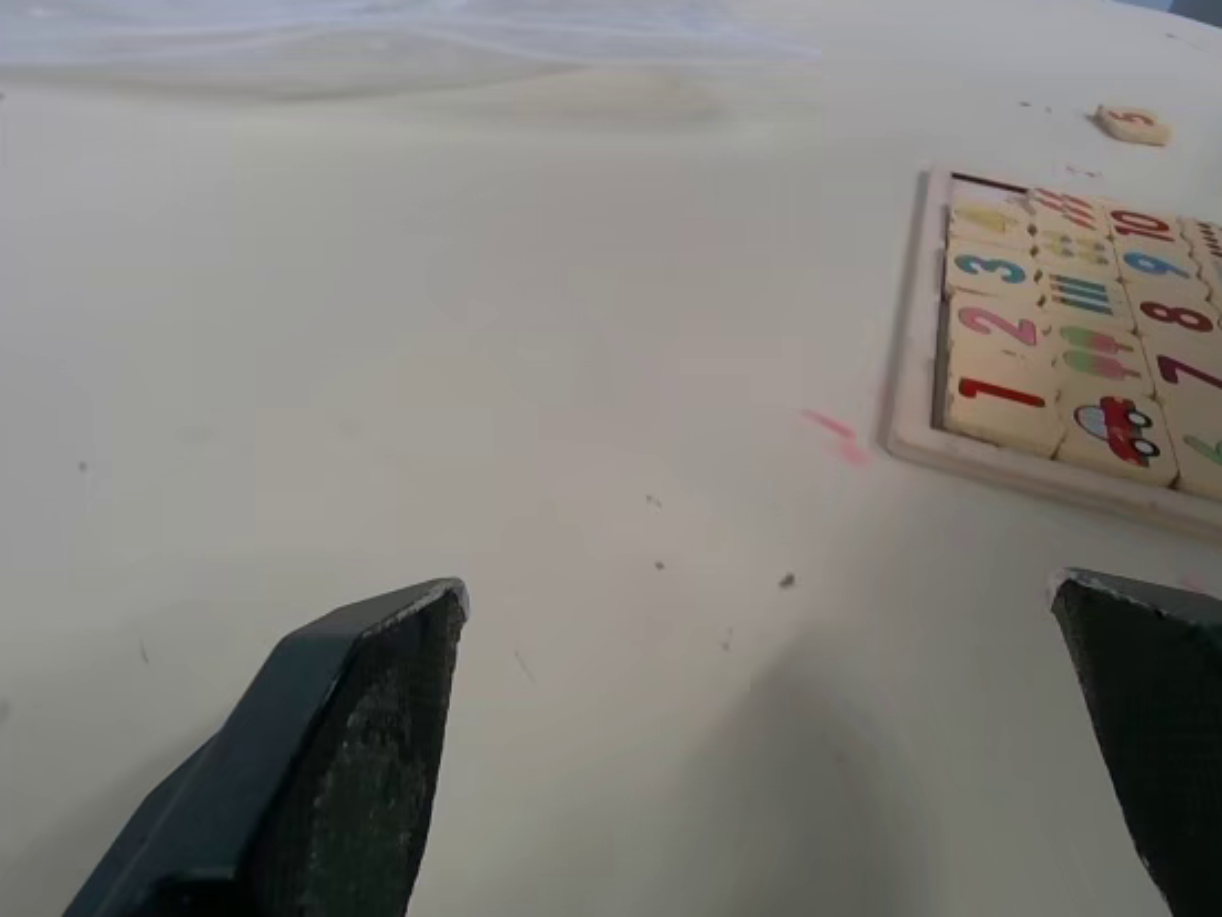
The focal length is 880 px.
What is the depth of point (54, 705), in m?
0.121
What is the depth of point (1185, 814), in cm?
7.7
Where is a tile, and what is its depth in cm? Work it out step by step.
Pixel: (977, 269)
Edge pixels: (945, 267), (1034, 274)
Span in pixels = sqrt((1034 - 945)^2 + (274 - 267)^2) = 89 px
True span ≈ 2.9 cm
Distance = focal length * true span / span in pixels = 880 * 2.9 / 89 = 28.7 cm
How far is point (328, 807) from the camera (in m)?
0.064
